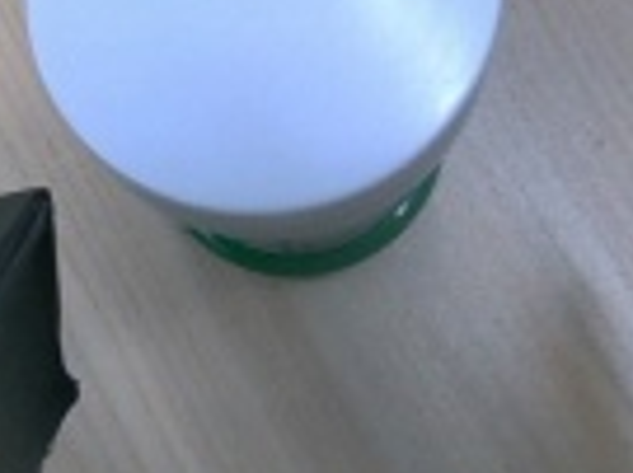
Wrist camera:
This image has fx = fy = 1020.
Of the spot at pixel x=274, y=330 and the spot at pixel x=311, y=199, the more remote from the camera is the spot at pixel x=274, y=330.
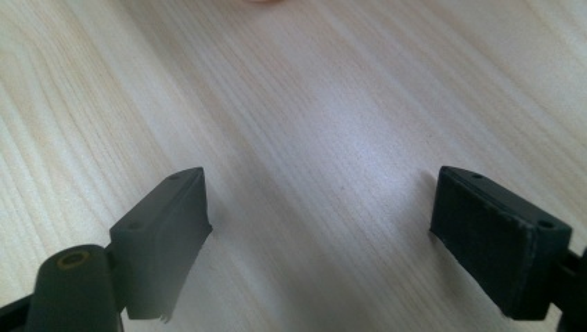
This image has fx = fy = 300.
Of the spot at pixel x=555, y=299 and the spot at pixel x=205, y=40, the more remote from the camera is the spot at pixel x=205, y=40.
